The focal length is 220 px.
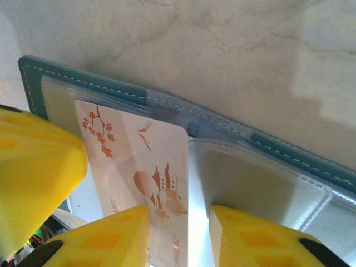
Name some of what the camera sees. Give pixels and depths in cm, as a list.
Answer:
- pagoda (167,182): 8.4 cm

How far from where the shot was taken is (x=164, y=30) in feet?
0.246

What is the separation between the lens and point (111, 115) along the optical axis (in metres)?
0.081

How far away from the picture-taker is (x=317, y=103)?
0.061m

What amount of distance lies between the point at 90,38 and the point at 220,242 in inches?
3.76

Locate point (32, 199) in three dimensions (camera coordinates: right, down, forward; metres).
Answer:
(-0.048, 0.022, 0.073)

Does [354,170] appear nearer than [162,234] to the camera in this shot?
Yes

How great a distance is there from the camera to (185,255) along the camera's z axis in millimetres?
103

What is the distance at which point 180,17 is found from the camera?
70 mm

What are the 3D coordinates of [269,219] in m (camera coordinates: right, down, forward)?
(0.036, 0.033, 0.083)

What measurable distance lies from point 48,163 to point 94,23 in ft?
0.191

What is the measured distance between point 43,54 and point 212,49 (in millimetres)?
96

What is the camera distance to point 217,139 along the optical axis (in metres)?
0.077

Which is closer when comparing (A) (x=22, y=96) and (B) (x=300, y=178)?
(B) (x=300, y=178)

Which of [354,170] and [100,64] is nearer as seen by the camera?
[354,170]

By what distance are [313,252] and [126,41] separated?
0.091 m

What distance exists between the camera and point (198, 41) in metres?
0.071

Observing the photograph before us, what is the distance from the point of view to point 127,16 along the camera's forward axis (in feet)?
0.262
